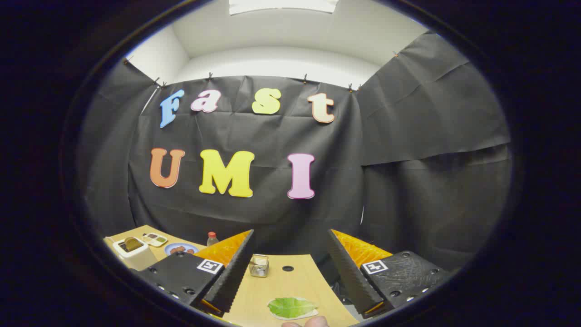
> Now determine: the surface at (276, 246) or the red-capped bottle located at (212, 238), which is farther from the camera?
The surface at (276, 246)
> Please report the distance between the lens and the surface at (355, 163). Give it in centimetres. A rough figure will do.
88 cm
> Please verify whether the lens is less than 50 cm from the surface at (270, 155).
No
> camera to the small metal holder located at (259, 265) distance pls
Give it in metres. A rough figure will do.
0.47 m
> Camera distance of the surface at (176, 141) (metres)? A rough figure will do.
0.76 m
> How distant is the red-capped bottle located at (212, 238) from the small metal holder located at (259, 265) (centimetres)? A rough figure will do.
24 cm
